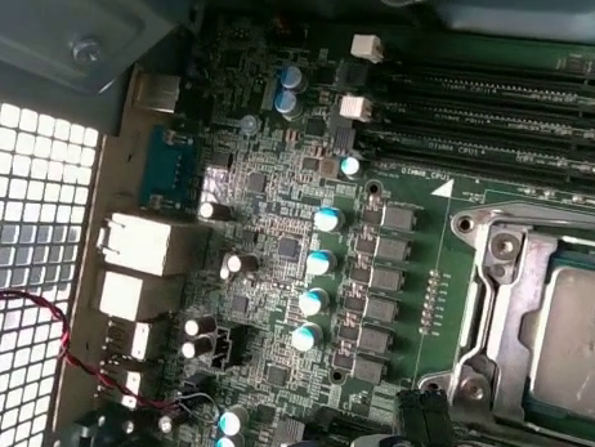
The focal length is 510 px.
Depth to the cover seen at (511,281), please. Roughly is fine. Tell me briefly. The range from the camera to the cover seen at (511,281) is 6 in.
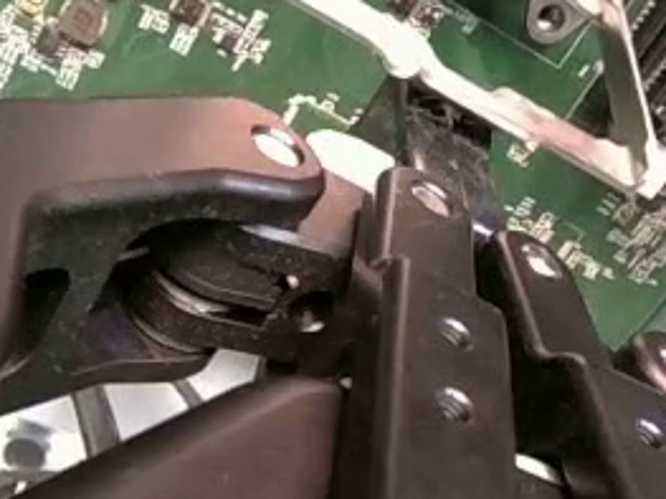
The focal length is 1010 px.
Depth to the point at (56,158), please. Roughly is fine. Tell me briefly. The range from the camera to the point at (56,158) is 4 in.
